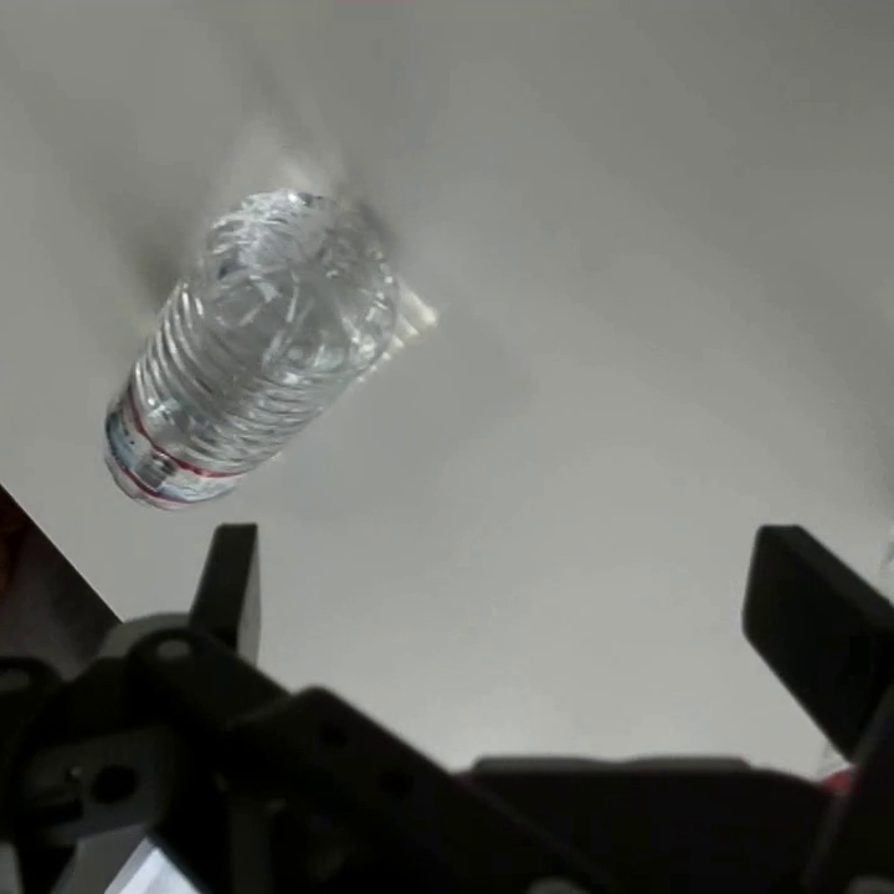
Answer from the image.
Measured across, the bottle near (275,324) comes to 0.065 meters.
